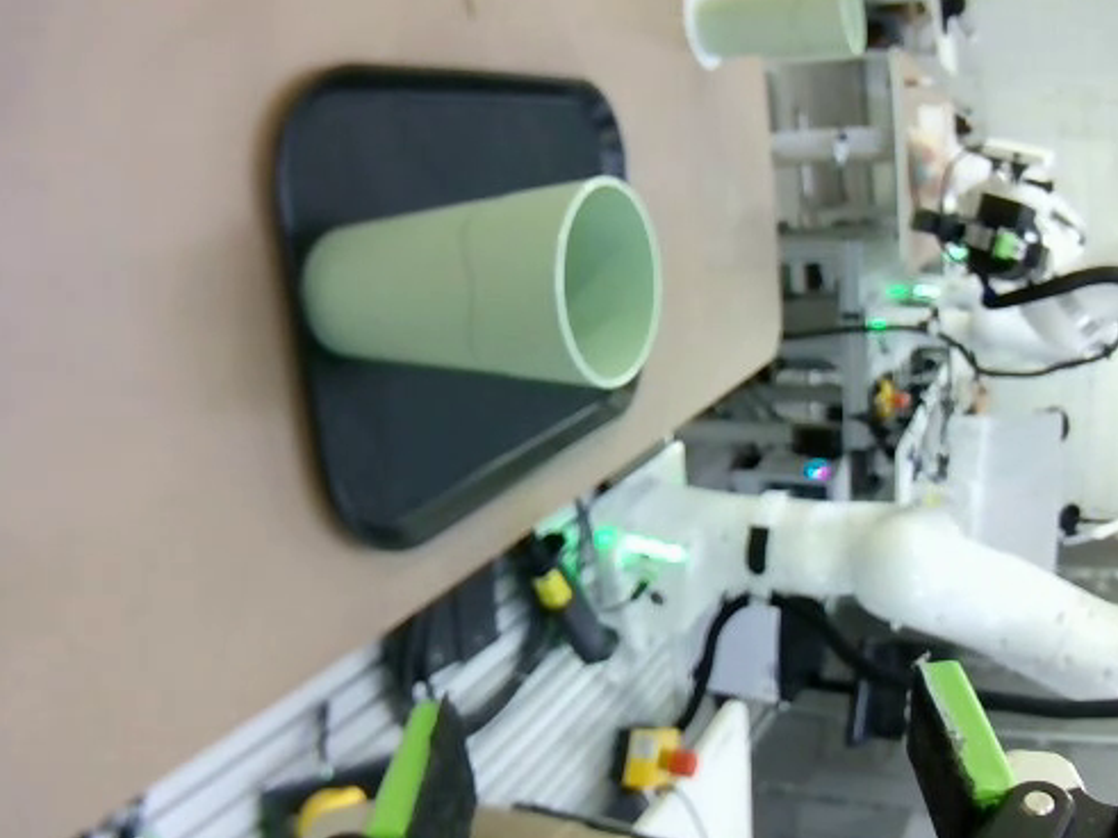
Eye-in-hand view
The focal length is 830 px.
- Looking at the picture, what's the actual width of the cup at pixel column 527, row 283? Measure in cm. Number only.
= 7.2
